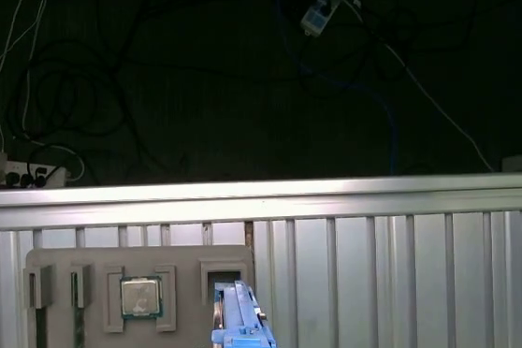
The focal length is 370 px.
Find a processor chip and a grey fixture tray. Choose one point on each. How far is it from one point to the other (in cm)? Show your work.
Processor chip: pixel (140, 297), depth ≈ 32.7 cm
Grey fixture tray: pixel (186, 339), depth ≈ 34.0 cm
Difference across the image ≈ 5.7 cm
Depth difference = 34.0 - 32.7 = 1.3 cm
Distance = √(difference across the image² + depth difference²) = √(5.7² + 1.3²) = 5.8 cm
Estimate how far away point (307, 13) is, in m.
1.173
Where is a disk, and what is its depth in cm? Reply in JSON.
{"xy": [241, 319], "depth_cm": 17.1}
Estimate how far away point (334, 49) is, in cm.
119.3
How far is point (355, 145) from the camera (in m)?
1.207
